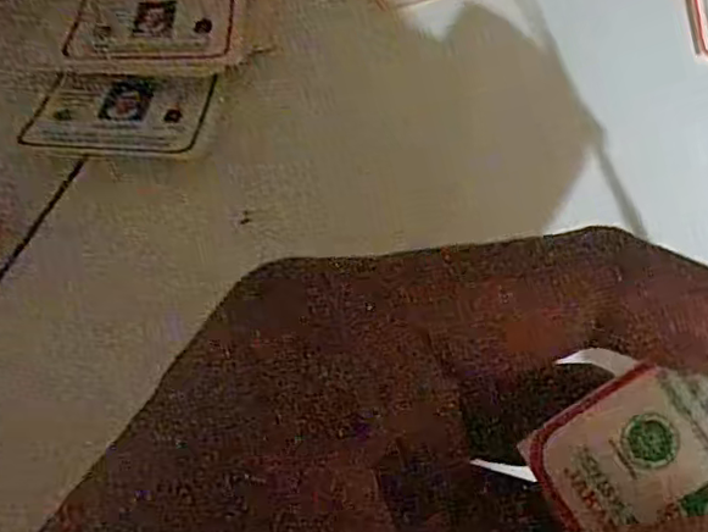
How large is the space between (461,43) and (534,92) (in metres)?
0.034

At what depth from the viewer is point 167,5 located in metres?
0.274

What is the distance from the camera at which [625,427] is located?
11.3 cm

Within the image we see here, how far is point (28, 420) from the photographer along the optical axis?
0.797 feet

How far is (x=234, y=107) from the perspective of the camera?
9.90 inches

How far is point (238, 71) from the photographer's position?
0.851 feet

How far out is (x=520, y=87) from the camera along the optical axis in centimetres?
26.1

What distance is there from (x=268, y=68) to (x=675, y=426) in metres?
0.193

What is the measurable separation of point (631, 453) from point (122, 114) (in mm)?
199

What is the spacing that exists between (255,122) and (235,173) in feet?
0.070

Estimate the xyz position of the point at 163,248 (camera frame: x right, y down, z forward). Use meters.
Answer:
(-0.057, -0.005, 0.237)

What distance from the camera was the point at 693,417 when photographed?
0.110 m

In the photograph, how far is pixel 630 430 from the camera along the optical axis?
11.3cm

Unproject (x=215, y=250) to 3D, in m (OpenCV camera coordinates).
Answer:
(-0.041, -0.005, 0.234)

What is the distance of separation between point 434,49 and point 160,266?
123 mm

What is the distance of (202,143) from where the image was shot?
24.3 centimetres

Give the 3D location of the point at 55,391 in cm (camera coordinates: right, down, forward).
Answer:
(-9.4, 4.0, 25.1)
